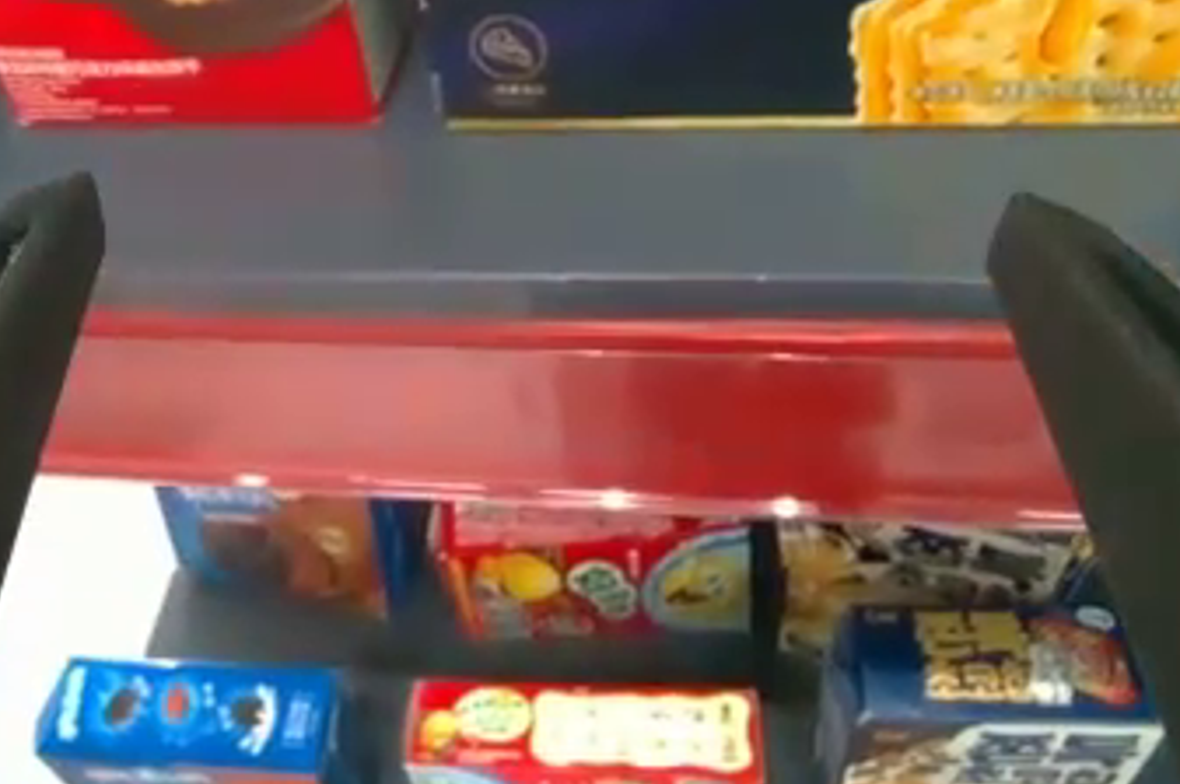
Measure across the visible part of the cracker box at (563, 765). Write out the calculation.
Real span ≈ 14.5 cm
Edge pixels: (409, 756), (762, 777)
Span in pixels = √((762 - 409)² + (777 - 756)²) = 354 px
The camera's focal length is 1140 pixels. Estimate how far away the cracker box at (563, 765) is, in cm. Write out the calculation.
Depth = focal length · real span / span in pixels = 1140 · 14.5 / 354 = 46.7 cm
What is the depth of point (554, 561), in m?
0.550
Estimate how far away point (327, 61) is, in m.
0.246
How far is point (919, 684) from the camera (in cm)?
40.4
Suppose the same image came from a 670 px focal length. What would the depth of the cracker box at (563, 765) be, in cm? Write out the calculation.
Depth = focal length · real span / span in pixels = 670 · 14.5 / 354 = 27.4 cm
